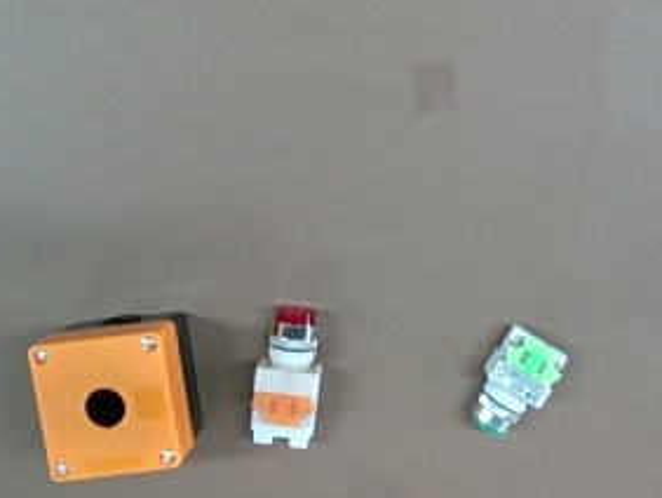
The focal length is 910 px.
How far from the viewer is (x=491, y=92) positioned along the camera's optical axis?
0.54 meters

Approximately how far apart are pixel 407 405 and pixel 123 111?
0.24m

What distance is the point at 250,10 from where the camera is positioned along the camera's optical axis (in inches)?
21.21

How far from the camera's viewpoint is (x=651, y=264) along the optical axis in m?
0.54

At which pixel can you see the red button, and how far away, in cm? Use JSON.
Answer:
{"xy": [289, 379], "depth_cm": 53.6}

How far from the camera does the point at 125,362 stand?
0.50 m

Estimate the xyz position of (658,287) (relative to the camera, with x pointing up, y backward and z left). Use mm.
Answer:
(-24, -543, -202)

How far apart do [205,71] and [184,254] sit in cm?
10.9

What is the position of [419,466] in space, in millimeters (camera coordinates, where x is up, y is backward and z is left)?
(-136, -566, -56)

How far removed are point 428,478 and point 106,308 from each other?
222 millimetres

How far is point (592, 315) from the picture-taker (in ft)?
1.80

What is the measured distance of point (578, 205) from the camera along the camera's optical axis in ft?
1.77

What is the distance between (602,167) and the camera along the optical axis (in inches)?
21.11

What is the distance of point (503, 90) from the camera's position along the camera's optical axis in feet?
1.75
